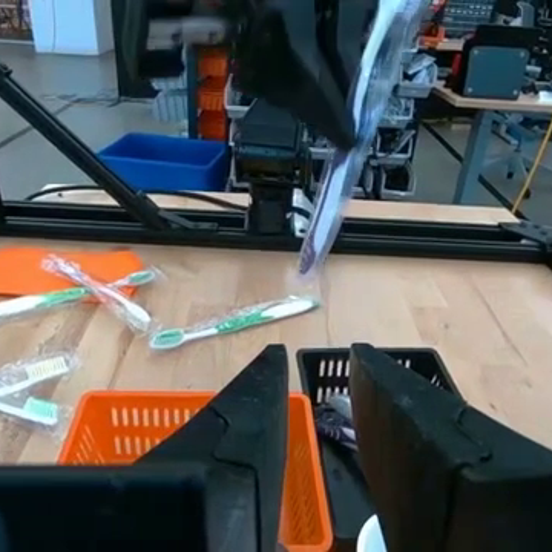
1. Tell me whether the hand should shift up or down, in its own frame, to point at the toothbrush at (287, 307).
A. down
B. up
A
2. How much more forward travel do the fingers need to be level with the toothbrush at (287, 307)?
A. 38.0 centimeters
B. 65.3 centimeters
A
